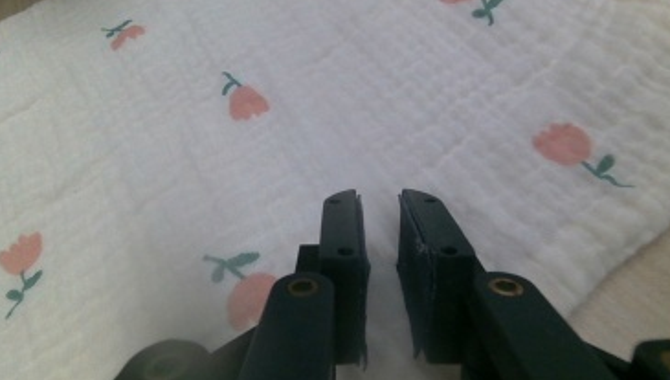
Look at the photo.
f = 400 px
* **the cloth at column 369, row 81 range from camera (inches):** 7.0
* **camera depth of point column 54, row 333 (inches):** 5.3
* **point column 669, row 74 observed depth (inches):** 5.0
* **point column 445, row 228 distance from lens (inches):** 3.3
